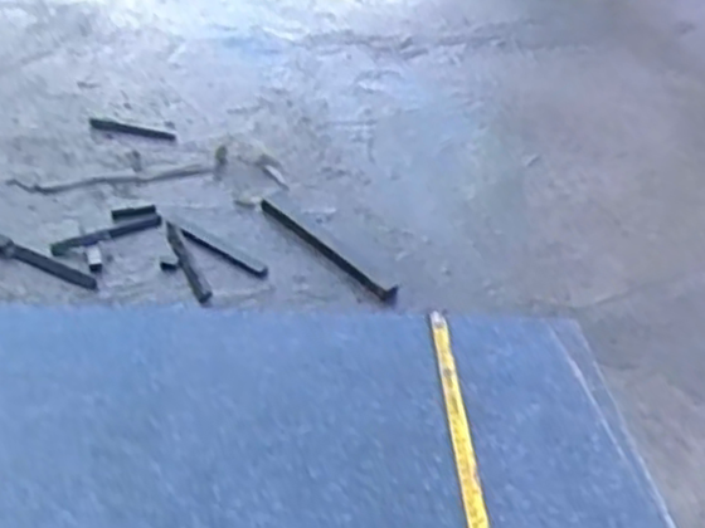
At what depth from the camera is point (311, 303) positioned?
123.4cm

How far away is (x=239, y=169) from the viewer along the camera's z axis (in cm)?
147.3

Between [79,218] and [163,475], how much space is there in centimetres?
74.9

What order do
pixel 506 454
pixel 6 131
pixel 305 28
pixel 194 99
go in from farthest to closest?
pixel 305 28 → pixel 194 99 → pixel 6 131 → pixel 506 454

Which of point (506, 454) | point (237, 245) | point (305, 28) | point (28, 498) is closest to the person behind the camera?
point (28, 498)

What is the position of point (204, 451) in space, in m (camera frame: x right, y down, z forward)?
(-0.107, 0.137, 0.689)

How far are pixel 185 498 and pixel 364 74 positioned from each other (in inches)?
50.97

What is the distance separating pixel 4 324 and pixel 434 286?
654mm

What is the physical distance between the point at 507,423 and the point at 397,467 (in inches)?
3.94

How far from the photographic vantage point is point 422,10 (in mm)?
2117

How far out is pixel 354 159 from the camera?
155.1 cm

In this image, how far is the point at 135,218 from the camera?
1347 mm

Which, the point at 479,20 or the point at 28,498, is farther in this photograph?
the point at 479,20

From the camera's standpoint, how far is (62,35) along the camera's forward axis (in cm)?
187.3

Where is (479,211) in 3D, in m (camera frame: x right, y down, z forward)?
(0.190, -0.078, 1.433)

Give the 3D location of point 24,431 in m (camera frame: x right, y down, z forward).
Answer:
(-0.238, 0.122, 0.686)

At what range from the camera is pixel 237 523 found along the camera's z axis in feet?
2.092

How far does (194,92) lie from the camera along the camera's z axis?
1.730m

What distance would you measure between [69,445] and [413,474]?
9.83 inches

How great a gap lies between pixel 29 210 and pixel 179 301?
27.9cm

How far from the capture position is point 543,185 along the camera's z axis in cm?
152.8

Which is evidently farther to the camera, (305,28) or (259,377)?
(305,28)

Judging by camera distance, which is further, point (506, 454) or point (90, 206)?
point (90, 206)
